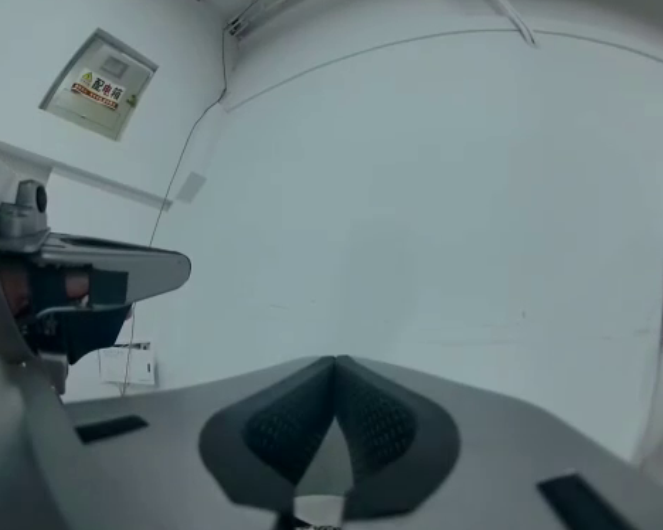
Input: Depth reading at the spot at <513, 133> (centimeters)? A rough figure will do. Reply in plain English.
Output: 46 centimetres.
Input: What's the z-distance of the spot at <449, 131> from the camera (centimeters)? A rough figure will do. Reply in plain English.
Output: About 55 centimetres.
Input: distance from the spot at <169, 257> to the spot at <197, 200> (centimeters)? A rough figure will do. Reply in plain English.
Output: 121 centimetres or so.
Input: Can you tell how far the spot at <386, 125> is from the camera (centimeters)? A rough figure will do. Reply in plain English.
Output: Depth: 65 centimetres.
